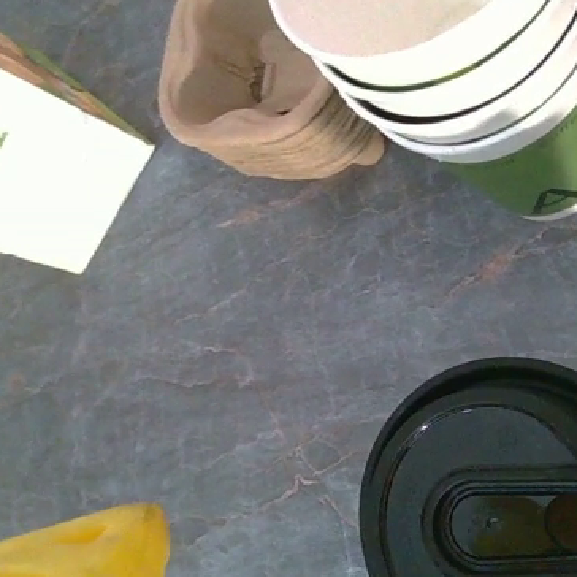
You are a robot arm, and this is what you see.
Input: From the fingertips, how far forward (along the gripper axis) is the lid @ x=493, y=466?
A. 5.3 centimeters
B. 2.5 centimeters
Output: A
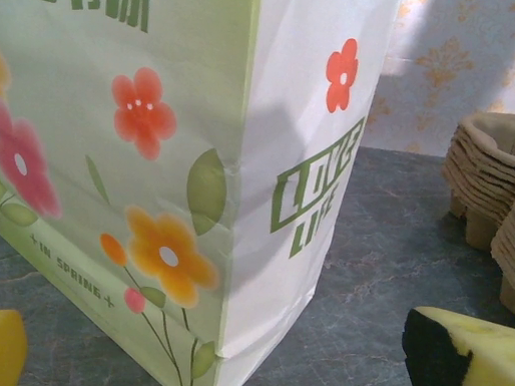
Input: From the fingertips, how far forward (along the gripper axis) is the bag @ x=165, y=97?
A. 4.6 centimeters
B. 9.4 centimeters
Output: A
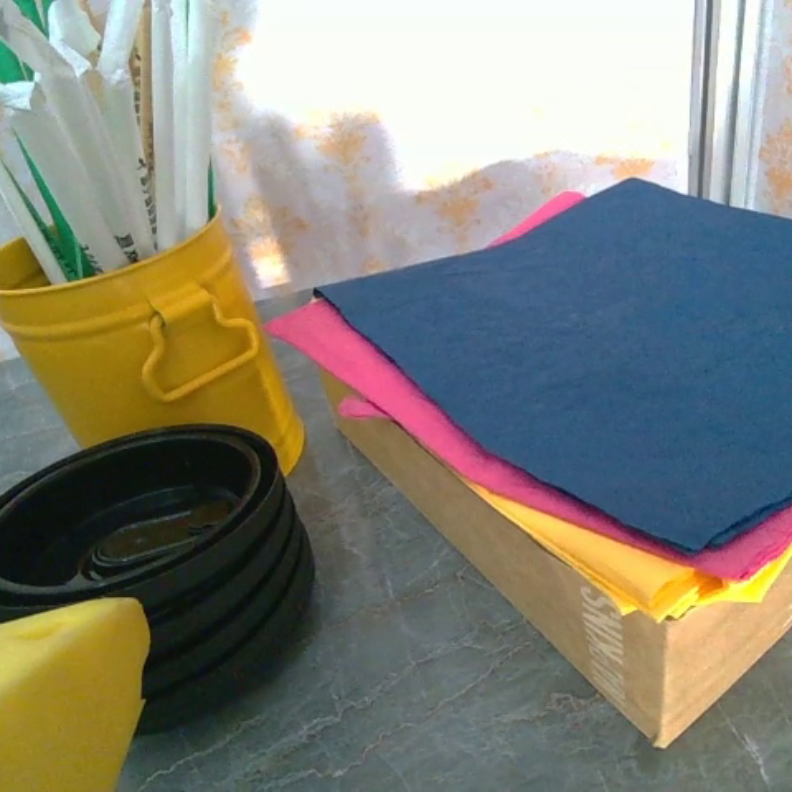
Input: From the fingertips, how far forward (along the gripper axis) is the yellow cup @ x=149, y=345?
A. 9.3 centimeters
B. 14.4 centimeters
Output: B
